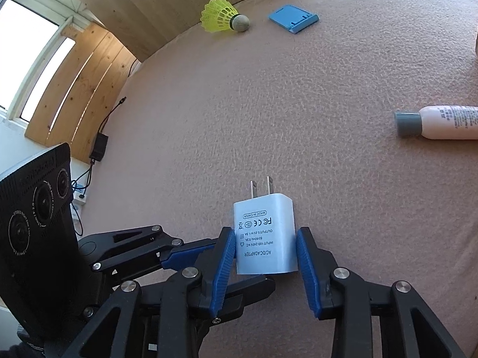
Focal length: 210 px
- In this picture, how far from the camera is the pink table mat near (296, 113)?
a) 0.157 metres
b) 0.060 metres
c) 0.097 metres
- a
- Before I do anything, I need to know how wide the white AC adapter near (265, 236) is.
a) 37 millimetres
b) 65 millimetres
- a
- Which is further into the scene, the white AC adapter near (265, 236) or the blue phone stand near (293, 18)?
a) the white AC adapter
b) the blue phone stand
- b
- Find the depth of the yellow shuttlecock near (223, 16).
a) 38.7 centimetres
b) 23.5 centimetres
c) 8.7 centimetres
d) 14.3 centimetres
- b
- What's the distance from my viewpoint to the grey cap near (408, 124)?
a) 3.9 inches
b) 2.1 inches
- a
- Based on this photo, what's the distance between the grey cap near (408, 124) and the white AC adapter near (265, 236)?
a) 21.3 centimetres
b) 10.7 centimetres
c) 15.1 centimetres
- b
